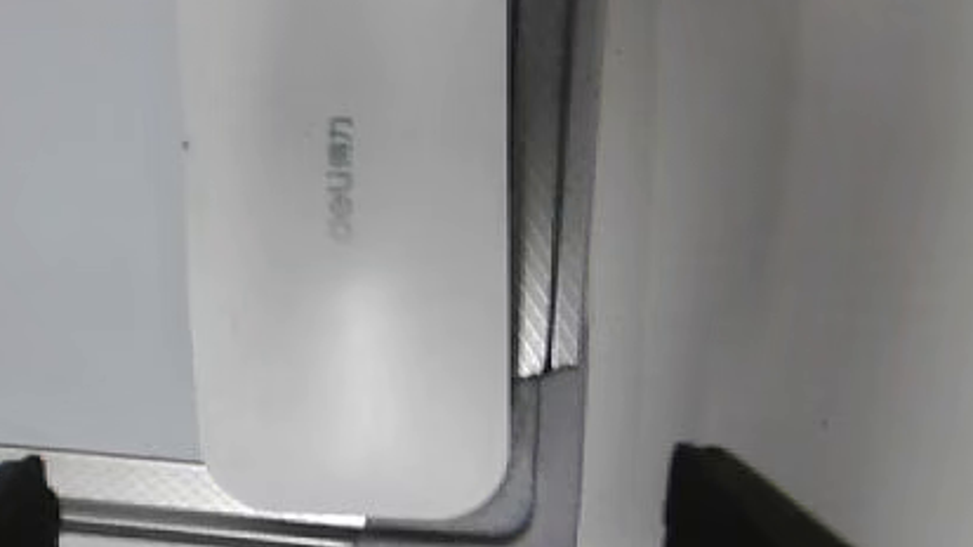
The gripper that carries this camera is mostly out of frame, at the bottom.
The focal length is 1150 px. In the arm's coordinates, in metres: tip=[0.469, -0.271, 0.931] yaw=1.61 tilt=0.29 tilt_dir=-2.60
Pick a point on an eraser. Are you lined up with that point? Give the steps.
Eraser: at (349, 154)
Where the gripper would land: (431, 299)
Error right in the picture ≈ -0.019 m
Error up in the picture ≈ 0.032 m
Picture right, in the arm's axes = (cos(yaw), sin(yaw)) = (cos(1.61), sin(1.61)) = (-0.039, 0.999)
Picture up, in the arm's axes = (-sin(yaw), cos(yaw)) = (-0.999, -0.039)
Move = error right * picture right + error up * picture up = -0.019 * (-0.039, 0.999) + 0.032 * (-0.999, -0.039) = (-0.031, -0.020) m
Target = tip + move = (0.469, -0.271) + (-0.031, -0.020) = (0.438, -0.291) m
Length of the move = sqrt((-0.031)^2 + (-0.020)^2) = 0.037 m
Lined up (within 0.02 m)? 0.037 >= 0.02, so no
